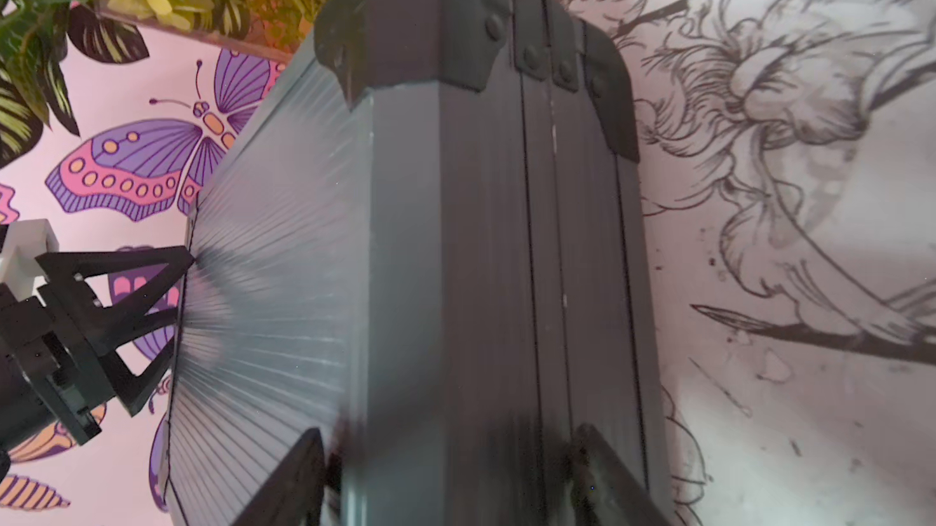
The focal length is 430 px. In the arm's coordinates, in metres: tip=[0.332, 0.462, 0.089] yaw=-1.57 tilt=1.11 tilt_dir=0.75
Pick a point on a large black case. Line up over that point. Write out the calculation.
Large black case: pixel (417, 305)
Going straight down, the gripper lands at: (449, 455)
Error right in the image ≈ 0.017 m (measured parallel to the ground, though from here the point appears left of the landing spot)
Error up in the image ≈ 0.029 m
Image right, in the arm's axes = (cos(yaw), sin(yaw)) = (cos(-1.57), sin(-1.57)) = (0.001, -1.000)
Image up, in the arm's axes = (-sin(yaw), cos(yaw)) = (1.000, 0.001)
Move = error right × image right + error up × image up = 0.017 × (0.001, -1.000) + 0.029 × (1.000, 0.001) = (0.029, -0.017) m
Target = tip + move = (0.332, 0.462) + (0.029, -0.017) = (0.361, 0.445) m
Length of the move = √(0.029² + (-0.017)²) = 0.034 m
Lined up to begin with (within 0.02 m)? 0.034 ≥ 0.02, so no
